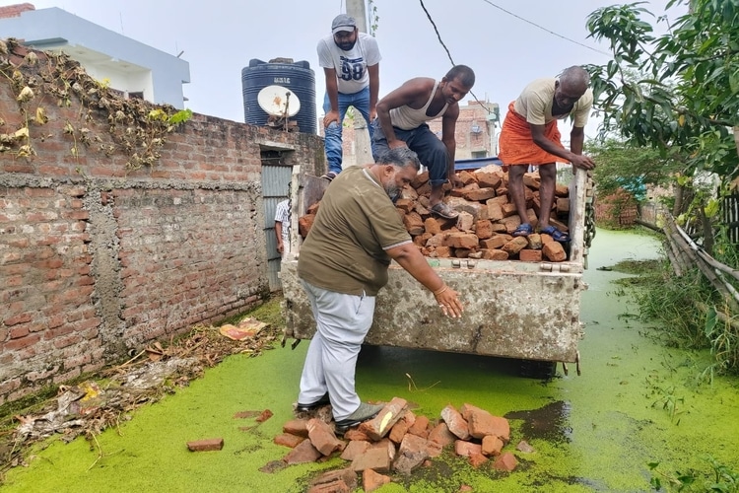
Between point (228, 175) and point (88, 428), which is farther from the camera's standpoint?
point (228, 175)

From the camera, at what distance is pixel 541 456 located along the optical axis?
2551mm

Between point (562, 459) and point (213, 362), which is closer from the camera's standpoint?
point (562, 459)

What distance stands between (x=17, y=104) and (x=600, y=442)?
13.7ft

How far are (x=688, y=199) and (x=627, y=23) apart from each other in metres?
3.93

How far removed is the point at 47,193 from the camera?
136 inches

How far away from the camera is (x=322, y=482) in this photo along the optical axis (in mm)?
2330

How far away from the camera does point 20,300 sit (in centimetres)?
327

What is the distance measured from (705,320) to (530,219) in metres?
1.96

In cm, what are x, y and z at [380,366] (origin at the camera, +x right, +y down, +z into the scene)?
(9, 94, 385)

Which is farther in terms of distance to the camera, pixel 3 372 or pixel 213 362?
pixel 213 362

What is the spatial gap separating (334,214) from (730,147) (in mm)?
2596

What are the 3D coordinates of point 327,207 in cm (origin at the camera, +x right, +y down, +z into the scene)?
(-24, -22, 275)

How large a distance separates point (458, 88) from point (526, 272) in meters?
1.38

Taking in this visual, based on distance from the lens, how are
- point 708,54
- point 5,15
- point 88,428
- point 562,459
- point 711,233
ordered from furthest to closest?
point 5,15, point 711,233, point 708,54, point 88,428, point 562,459

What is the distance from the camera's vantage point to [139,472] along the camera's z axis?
8.38 feet

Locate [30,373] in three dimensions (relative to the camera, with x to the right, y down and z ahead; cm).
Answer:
(-232, 87, 334)

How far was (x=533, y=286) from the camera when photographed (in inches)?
107

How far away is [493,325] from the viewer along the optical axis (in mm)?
2816

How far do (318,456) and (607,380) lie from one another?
2.21m

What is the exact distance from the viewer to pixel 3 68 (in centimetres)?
315

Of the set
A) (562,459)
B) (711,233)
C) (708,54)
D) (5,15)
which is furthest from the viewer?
(5,15)

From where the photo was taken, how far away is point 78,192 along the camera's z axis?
144 inches
